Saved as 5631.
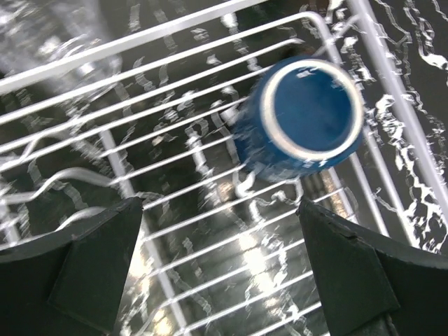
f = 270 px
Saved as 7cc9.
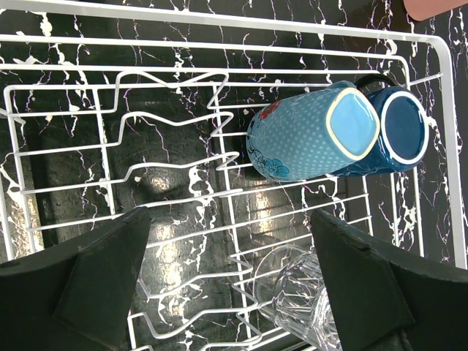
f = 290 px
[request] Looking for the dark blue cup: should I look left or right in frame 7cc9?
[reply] right
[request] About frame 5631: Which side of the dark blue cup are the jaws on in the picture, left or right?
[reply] left
